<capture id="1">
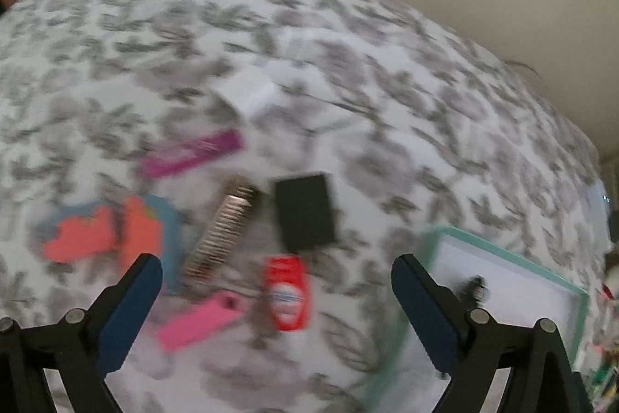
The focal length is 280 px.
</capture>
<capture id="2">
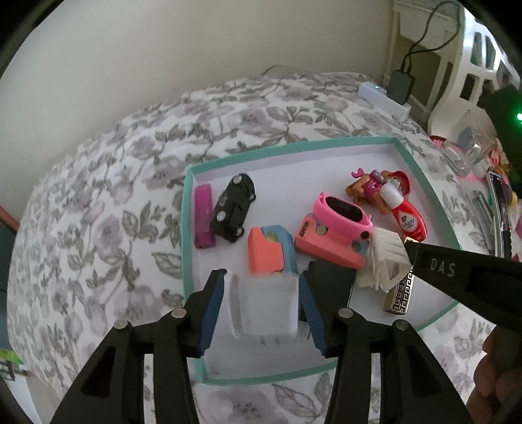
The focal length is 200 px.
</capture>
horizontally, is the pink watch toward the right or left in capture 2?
right
